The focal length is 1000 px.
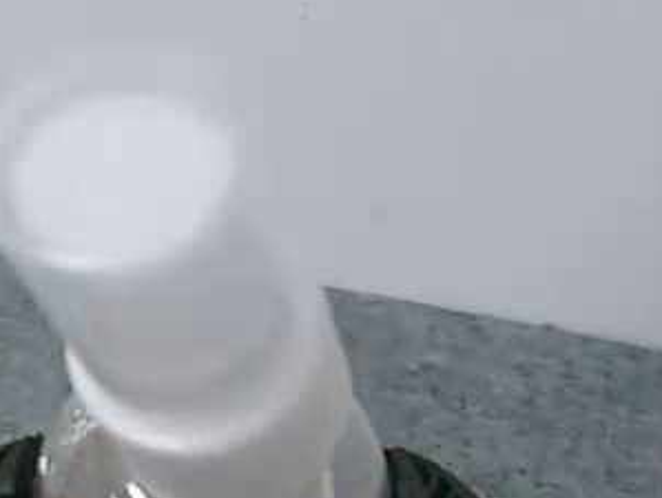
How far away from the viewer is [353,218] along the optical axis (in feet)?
1.435

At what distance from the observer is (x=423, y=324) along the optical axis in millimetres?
439

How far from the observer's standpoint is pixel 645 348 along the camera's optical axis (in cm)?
42.8

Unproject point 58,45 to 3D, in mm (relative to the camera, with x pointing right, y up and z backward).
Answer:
(-119, 90, -430)

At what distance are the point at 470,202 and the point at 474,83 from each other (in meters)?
0.053

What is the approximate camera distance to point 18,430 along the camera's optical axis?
38.6 centimetres

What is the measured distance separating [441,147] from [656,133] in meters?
0.078

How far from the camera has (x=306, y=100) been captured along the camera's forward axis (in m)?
0.410

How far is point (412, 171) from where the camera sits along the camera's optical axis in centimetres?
41.5

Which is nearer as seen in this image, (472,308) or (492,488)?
(492,488)

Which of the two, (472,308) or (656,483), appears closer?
(656,483)

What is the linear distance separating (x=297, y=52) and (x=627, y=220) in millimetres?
143

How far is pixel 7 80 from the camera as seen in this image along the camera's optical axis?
45.1 cm

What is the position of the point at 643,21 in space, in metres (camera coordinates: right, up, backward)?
(0.104, 0.077, -0.354)

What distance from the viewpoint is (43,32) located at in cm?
42.9

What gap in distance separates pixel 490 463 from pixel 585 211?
0.105 m

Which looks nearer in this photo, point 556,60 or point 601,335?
point 556,60

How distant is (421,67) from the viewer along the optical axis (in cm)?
38.7

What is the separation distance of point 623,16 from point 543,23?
26 millimetres

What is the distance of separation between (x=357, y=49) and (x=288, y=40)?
0.091 feet

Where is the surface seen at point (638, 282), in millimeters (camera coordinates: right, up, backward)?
(121, -13, -415)
